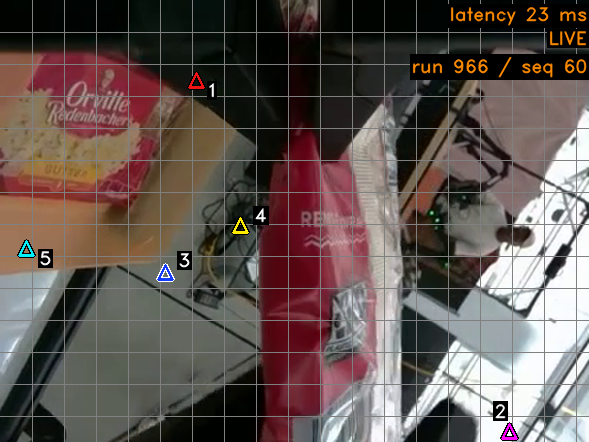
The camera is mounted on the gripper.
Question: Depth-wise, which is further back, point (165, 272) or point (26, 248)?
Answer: point (165, 272)

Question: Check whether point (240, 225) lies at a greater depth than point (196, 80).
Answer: yes

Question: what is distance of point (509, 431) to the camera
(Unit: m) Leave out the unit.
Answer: 3.2

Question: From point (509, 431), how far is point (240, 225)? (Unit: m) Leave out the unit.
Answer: 2.6

